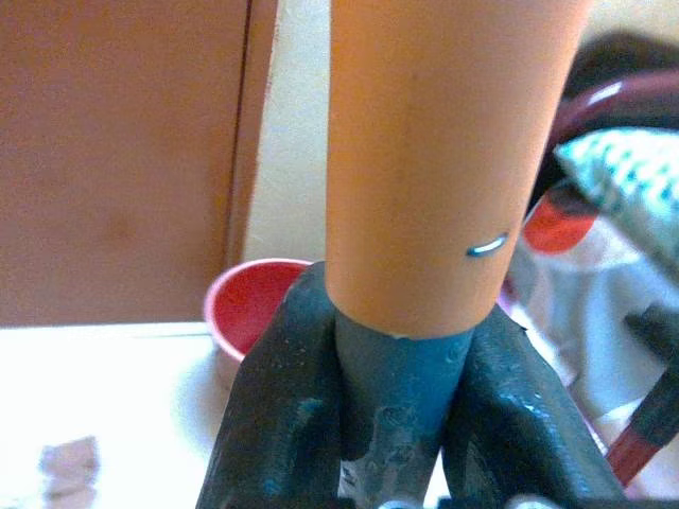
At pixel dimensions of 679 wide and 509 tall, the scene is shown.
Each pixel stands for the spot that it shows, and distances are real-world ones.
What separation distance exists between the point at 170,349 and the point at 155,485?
0.265 m

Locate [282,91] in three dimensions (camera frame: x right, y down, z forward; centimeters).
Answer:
(-9.7, -26.0, 68.0)

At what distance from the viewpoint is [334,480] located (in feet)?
0.215

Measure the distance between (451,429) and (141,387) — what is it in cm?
88.9

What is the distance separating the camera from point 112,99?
0.604 metres

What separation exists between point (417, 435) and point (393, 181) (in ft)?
0.131

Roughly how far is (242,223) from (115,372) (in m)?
0.387

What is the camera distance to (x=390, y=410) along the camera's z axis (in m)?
0.065

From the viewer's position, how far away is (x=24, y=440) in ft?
2.335

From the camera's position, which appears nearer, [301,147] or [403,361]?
[403,361]

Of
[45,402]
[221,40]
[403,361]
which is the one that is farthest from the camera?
[45,402]

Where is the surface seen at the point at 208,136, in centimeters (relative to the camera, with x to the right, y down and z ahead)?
(-21.8, -19.2, 69.0)

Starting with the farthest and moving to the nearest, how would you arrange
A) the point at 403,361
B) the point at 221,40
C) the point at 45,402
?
the point at 45,402, the point at 221,40, the point at 403,361

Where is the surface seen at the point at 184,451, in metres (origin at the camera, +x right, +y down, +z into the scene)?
(-0.287, 0.350, 0.768)

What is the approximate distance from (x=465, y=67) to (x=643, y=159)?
767 mm

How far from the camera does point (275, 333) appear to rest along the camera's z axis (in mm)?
67

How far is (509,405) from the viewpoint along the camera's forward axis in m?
0.058

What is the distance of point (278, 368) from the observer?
0.061m

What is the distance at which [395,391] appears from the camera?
0.064 metres

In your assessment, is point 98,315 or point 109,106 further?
point 98,315

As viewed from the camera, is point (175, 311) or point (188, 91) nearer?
point (188, 91)

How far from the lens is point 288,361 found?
62 mm
